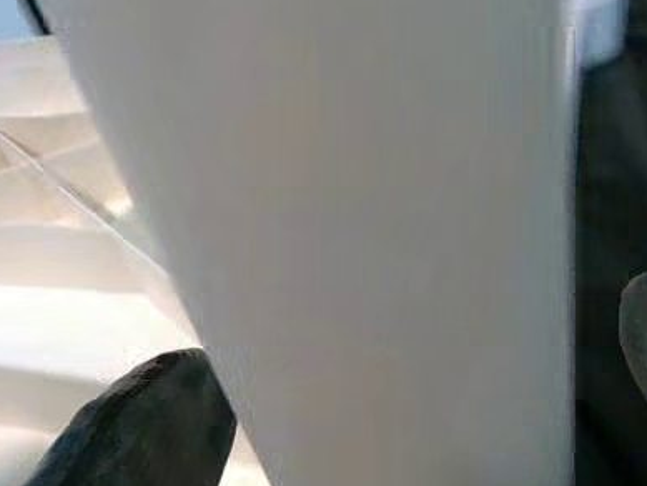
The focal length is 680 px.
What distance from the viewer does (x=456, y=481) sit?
0.214ft

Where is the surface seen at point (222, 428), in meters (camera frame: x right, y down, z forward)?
(-0.013, 0.024, 0.088)

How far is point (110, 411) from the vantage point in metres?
0.071

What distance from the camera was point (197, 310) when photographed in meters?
0.066

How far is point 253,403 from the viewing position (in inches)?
2.73

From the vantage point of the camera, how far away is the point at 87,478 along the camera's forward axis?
0.206 ft

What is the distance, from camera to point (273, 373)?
0.206 ft

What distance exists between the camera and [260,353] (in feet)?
0.203

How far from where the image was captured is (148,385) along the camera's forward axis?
3.02 inches

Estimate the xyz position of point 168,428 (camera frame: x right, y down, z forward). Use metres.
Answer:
(-0.017, 0.021, 0.075)

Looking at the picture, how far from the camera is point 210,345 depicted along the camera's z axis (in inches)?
2.71
